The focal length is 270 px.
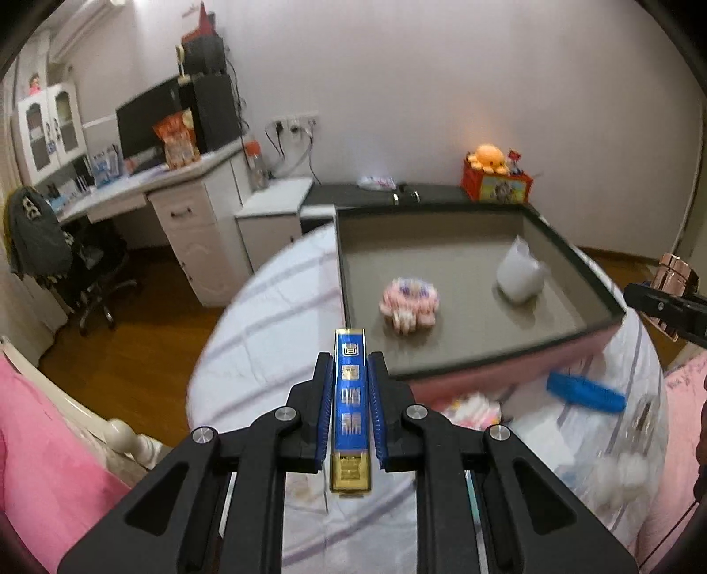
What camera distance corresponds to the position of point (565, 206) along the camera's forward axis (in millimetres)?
1279

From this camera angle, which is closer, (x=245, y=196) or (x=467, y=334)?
(x=467, y=334)

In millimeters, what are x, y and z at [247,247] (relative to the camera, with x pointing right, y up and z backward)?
(-477, 207, -1229)

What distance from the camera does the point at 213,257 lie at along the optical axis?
1.09 metres

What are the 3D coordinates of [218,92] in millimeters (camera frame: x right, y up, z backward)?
(-575, 885, -875)

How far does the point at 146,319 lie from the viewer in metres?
1.25

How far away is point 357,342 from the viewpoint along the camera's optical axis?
120 millimetres

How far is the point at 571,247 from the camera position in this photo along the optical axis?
242 mm

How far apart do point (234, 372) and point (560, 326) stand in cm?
33.4

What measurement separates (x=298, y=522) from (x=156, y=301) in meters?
1.67

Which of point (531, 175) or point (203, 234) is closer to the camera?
point (203, 234)

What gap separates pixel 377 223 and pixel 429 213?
71 millimetres

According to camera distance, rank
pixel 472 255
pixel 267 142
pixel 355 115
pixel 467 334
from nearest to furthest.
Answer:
pixel 467 334 < pixel 472 255 < pixel 355 115 < pixel 267 142

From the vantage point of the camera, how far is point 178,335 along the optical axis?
3.829 ft

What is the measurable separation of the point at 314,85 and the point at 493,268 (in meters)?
1.24

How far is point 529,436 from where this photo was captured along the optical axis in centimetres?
15.6

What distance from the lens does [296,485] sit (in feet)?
0.49
